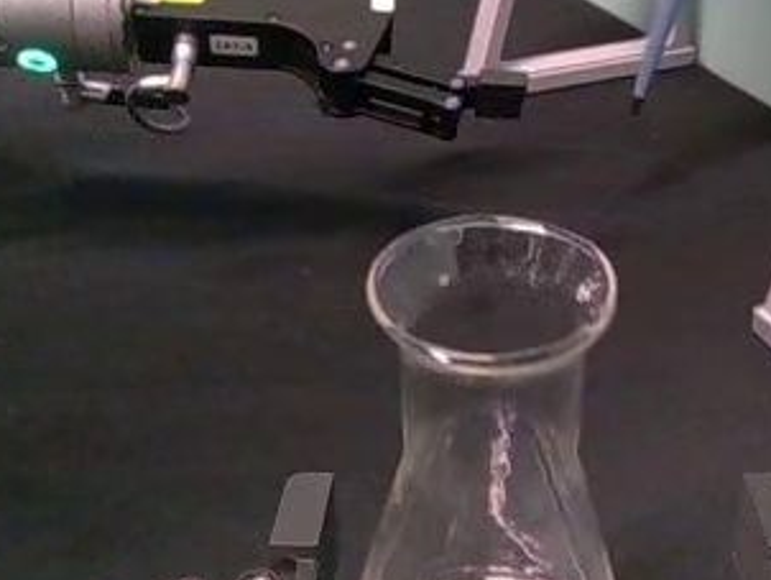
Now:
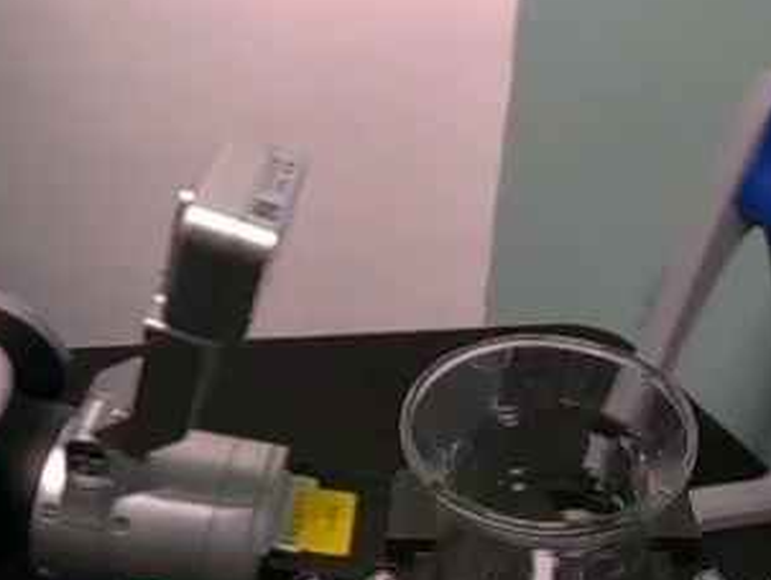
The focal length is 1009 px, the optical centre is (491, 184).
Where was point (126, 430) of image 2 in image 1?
out of view
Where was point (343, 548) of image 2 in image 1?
out of view
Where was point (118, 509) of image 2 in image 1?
out of view
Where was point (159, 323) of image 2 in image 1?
out of view
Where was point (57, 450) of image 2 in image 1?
out of view
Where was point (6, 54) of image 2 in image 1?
out of view
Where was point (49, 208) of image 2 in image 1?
out of view
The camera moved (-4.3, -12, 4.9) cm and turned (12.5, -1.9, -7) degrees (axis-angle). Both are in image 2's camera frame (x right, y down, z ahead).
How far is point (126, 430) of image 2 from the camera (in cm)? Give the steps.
Same point in image 1: out of view, so can't triangulate
Estimated depth ≈ 29.7 cm
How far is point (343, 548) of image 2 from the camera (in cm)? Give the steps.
Same point in image 1: out of view, so can't triangulate
Estimated depth ≈ 33.4 cm
